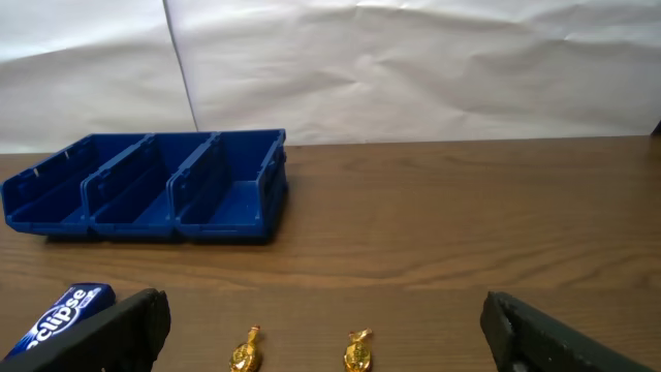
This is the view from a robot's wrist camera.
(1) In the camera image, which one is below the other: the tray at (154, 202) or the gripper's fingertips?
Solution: The gripper's fingertips appear below the tray at (154, 202) in the camera image.
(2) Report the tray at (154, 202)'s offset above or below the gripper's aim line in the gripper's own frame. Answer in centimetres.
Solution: Go 16.4 centimetres down.
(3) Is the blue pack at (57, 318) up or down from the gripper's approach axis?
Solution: Shift down.
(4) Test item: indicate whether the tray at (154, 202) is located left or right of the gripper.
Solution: Going by the photo, left.
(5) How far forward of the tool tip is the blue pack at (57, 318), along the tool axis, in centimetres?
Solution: That'd be 11.4 centimetres.
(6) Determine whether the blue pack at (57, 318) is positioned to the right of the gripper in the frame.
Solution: no
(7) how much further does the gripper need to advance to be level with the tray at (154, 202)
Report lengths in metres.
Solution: About 0.327 metres.
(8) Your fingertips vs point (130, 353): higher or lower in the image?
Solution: In the image, the fingertips appear higher than point (130, 353).
